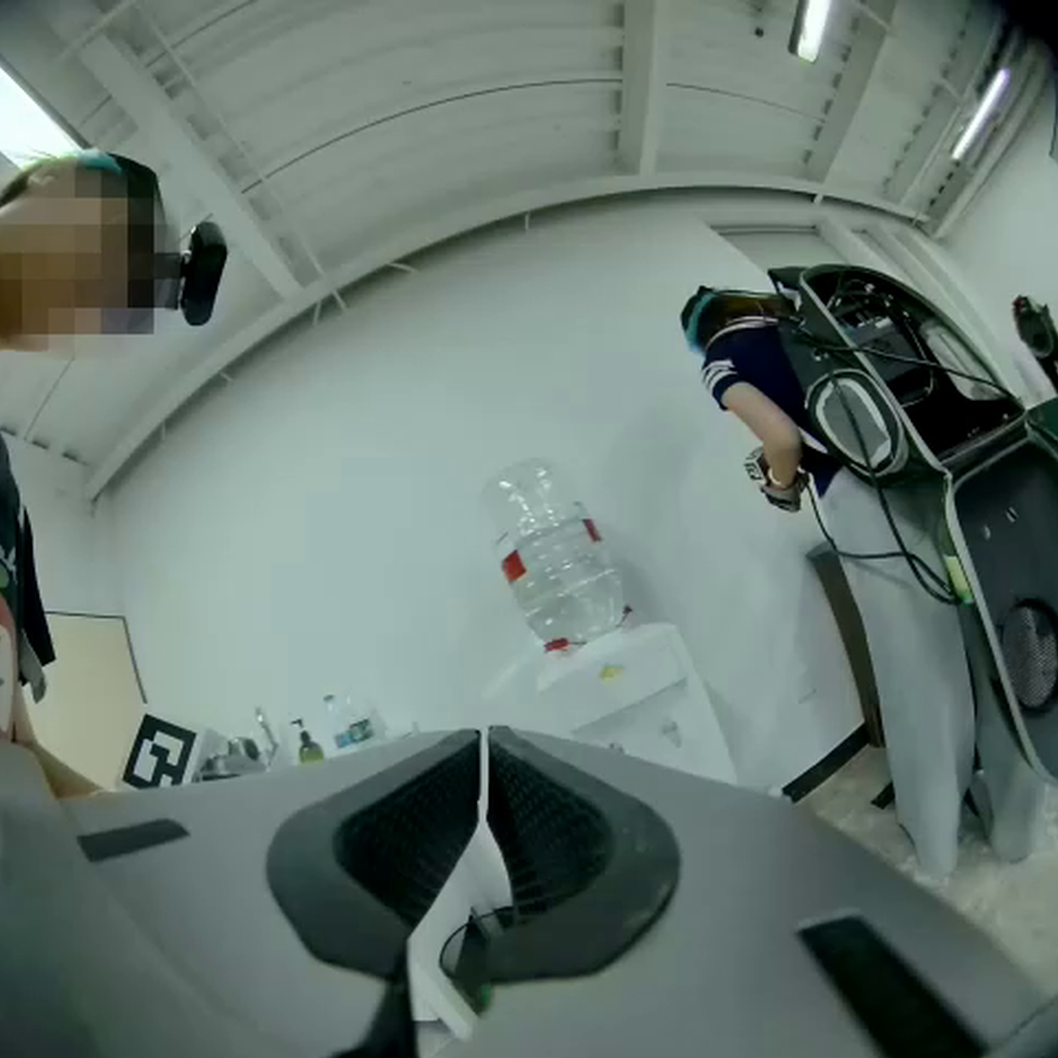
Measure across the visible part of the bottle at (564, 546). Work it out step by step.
Physical span ≈ 23.6 cm
Edge pixels: (504, 575), (597, 531)
Apparent span = √((597 − 504)² + (575 − 531)²) = 103 px
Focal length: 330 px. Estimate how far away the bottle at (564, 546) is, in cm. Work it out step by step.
Distance = focal length × physical span / apparent span = 330 × 23.6 / 103 = 75.6 cm
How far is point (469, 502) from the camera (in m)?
1.05
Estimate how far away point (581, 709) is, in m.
0.60
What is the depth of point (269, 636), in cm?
109.3
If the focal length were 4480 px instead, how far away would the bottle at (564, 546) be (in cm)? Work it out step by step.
Distance = focal length × physical span / apparent span = 4480 × 23.6 / 103 = 1026.5 cm
